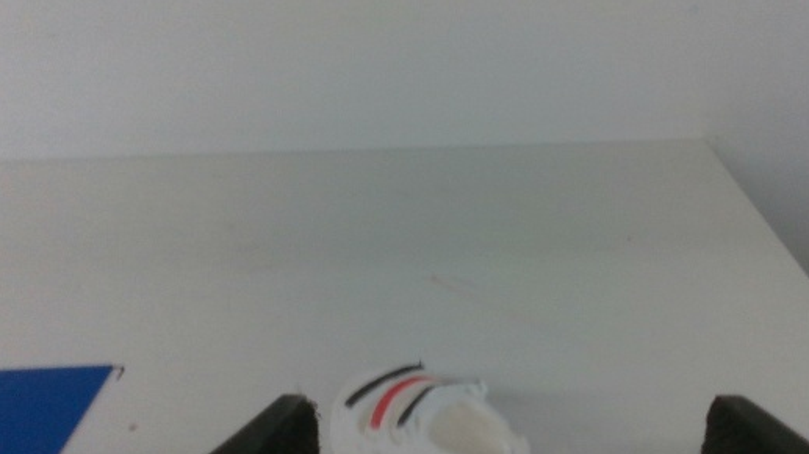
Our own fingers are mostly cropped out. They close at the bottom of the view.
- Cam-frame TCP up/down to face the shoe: down
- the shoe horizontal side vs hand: left
